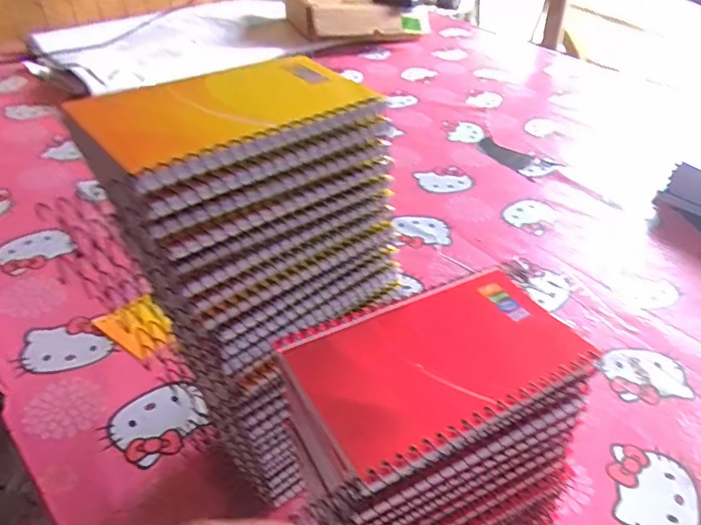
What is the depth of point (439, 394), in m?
0.252
